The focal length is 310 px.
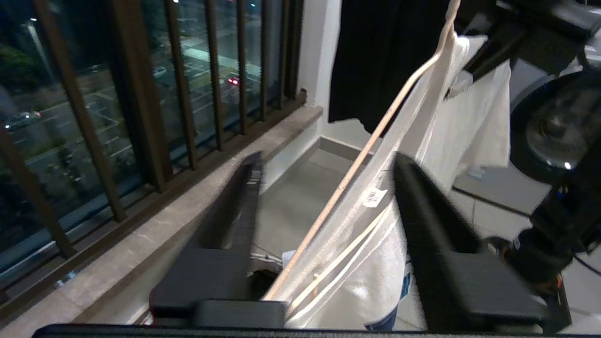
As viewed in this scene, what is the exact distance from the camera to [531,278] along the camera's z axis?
54.8 cm

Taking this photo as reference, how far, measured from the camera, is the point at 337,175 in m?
1.519

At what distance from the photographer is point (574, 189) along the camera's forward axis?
1.567ft

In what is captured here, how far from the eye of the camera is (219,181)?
1023mm

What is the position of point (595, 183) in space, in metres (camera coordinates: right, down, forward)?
(0.443, 0.019, 0.452)

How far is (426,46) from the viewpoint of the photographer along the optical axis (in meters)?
0.674

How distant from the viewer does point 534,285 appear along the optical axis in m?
0.554

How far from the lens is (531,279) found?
549 mm

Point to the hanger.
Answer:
(349, 174)

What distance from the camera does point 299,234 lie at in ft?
3.966

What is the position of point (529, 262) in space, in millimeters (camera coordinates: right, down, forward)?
(413, 166, 542)
